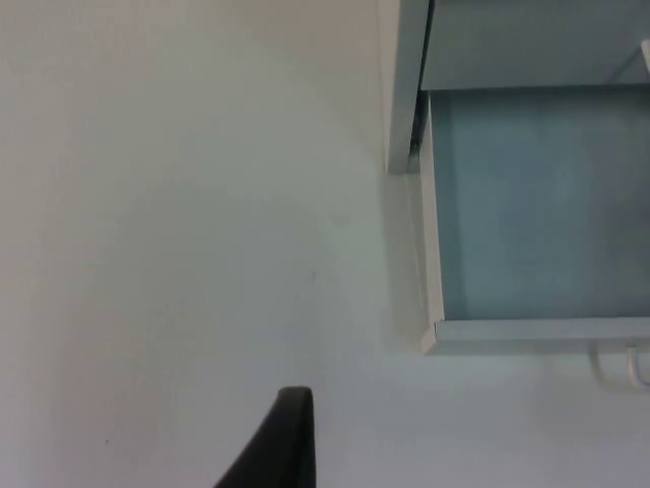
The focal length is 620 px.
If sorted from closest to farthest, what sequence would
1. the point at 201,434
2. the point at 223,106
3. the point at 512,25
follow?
the point at 512,25, the point at 201,434, the point at 223,106

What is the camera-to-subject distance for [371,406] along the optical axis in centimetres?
41.7

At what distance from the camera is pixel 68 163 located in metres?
0.512

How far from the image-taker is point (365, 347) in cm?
43.4

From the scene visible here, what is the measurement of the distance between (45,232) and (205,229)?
124 millimetres

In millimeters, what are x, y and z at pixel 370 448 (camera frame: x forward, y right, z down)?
(406, 27, 126)

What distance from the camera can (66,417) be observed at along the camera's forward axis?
0.425m

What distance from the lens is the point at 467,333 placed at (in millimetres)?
358

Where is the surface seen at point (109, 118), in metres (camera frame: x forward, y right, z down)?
(0.528, -0.185, -0.115)

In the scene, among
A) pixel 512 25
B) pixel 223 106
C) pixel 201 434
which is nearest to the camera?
pixel 512 25

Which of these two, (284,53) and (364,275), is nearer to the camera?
(364,275)

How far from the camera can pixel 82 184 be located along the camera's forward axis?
502 millimetres

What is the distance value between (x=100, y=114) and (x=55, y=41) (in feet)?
0.324

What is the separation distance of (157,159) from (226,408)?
213mm

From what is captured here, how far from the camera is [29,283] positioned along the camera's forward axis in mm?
468

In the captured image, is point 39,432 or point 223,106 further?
point 223,106

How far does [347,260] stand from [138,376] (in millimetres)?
169

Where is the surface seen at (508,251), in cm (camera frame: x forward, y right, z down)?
(45.4, 13.0, -0.3)

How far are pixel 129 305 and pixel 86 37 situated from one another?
269mm

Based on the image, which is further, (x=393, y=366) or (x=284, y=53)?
(x=284, y=53)

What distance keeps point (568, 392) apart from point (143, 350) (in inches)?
11.45

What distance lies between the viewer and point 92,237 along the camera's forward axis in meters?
0.482

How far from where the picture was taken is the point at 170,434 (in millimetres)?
416
